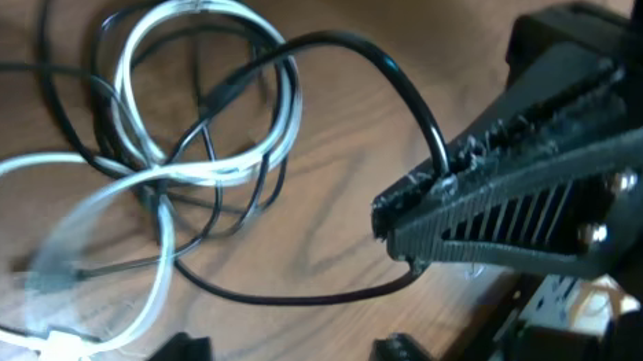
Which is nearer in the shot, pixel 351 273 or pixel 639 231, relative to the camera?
pixel 639 231

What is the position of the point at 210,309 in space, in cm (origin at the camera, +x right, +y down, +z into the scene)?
(-6.4, 7.4, 25.0)

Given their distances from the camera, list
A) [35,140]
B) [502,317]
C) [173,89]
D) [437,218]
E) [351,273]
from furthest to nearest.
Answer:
[502,317] → [351,273] → [173,89] → [35,140] → [437,218]

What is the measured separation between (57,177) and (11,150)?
2.2 centimetres

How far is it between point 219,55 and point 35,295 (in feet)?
0.541

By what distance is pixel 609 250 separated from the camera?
140 mm

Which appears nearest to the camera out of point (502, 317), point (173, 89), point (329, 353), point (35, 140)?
point (35, 140)

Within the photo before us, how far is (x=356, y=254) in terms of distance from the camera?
12.98 inches

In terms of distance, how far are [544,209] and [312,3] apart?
247 mm

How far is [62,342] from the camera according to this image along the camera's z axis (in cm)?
19.7

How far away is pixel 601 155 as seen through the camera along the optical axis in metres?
0.117

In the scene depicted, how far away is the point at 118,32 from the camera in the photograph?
0.756 ft

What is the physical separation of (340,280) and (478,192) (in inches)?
8.28

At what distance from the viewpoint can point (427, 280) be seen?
38.2 centimetres

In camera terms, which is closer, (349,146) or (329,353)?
(329,353)

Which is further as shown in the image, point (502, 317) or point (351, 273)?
point (502, 317)

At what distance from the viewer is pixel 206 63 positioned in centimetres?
26.4

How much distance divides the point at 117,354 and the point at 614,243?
0.216 metres

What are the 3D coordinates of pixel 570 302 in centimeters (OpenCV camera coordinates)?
(26.2, 13.0, 48.1)

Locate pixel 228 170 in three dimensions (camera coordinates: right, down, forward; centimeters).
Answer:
(-5.6, -0.6, 26.4)

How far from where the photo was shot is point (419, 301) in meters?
0.372

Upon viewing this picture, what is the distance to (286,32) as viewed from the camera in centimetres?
30.6

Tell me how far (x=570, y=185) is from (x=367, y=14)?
10.69 inches
